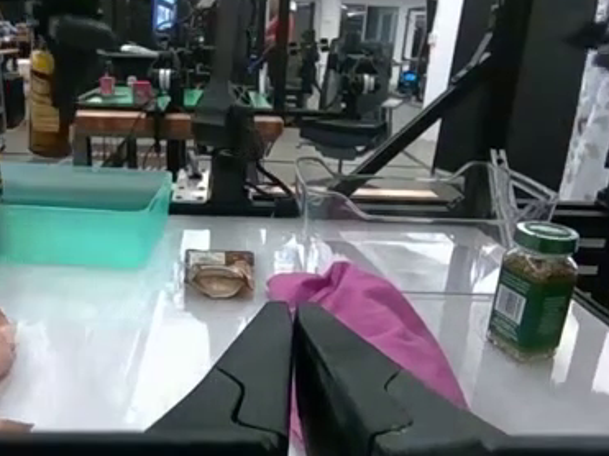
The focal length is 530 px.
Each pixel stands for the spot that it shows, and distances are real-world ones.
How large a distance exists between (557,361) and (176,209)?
0.507 m

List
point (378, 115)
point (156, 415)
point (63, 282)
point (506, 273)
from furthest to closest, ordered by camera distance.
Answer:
point (378, 115), point (63, 282), point (506, 273), point (156, 415)

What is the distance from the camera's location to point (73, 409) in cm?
34.3

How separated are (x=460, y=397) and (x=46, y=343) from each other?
31.7cm

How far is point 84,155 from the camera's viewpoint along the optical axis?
171.1 cm

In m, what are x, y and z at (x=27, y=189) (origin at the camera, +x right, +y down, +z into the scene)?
(-0.373, -0.052, 0.678)

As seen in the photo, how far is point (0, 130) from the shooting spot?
4724mm

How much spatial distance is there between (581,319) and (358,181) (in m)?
0.329

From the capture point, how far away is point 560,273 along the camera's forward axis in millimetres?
436

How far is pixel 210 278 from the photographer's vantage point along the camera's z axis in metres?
0.522

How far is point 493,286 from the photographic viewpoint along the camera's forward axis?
0.599 meters

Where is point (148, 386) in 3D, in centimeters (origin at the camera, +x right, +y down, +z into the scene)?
(-11.4, 11.6, 37.7)

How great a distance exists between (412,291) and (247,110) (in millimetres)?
320

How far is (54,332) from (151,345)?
0.284 ft

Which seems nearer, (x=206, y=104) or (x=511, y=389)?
(x=511, y=389)

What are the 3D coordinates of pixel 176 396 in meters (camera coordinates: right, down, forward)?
(-0.092, 0.120, 0.370)

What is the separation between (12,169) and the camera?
26.39 inches

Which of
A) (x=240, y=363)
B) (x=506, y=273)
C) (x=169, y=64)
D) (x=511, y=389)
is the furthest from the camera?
(x=169, y=64)

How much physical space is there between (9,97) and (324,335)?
5668mm

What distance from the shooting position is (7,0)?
0.472 meters

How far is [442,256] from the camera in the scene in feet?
2.212

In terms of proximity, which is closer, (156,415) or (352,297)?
(156,415)

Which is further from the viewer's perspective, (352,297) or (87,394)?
(352,297)
